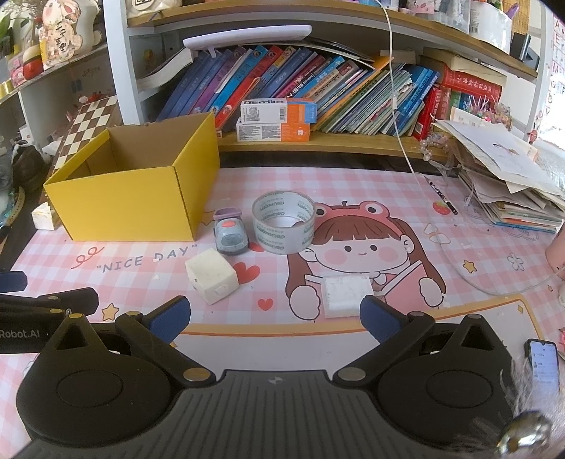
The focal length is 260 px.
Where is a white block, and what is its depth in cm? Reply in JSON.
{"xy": [212, 276], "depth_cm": 27.4}
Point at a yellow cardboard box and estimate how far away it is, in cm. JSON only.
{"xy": [140, 182], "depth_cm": 28.5}
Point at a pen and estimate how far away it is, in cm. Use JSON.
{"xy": [428, 180], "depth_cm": 47.1}
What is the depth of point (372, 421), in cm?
4.0
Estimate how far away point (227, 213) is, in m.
0.334
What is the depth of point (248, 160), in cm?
54.2
